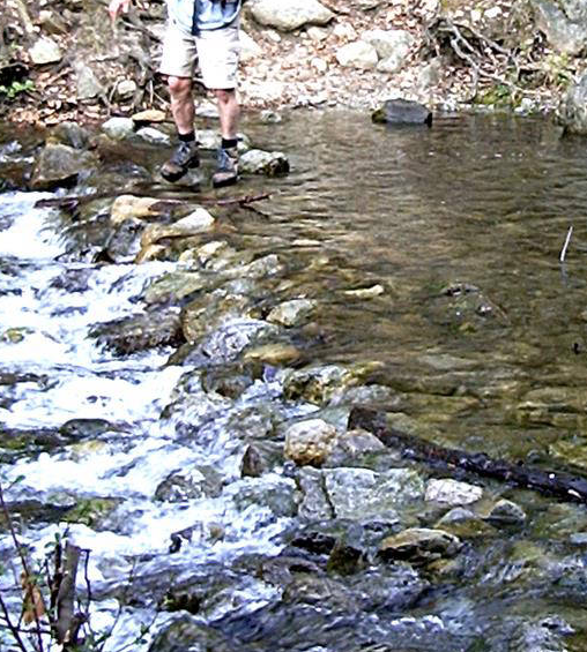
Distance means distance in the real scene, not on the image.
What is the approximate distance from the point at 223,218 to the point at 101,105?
3.64 metres

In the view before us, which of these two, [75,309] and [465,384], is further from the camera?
[75,309]

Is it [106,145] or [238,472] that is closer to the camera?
[238,472]

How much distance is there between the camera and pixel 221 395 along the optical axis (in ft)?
16.1

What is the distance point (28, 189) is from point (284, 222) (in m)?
2.29

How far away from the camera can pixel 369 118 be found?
1085 centimetres

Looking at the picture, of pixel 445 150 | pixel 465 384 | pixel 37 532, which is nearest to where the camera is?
pixel 37 532

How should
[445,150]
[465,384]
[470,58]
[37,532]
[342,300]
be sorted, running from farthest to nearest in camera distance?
[470,58], [445,150], [342,300], [465,384], [37,532]

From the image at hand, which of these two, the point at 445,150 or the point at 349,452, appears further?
the point at 445,150

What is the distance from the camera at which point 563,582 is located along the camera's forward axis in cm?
331

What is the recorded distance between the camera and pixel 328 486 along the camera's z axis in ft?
13.0

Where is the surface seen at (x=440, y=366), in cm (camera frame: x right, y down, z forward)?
(60, 16, 495)

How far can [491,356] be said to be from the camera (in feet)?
16.5

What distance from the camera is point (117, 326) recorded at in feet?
19.2

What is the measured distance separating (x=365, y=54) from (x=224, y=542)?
8.93 m

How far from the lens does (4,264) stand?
7094mm

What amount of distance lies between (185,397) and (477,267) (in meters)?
2.04

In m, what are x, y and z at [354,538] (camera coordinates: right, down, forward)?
(0.18, 0.64, 3.67)

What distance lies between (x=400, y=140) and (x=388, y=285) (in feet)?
13.1

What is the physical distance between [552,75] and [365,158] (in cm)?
311

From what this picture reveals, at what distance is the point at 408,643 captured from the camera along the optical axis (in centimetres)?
310

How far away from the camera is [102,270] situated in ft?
22.2

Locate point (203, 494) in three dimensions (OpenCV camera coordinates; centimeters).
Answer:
(-30, 56, 406)
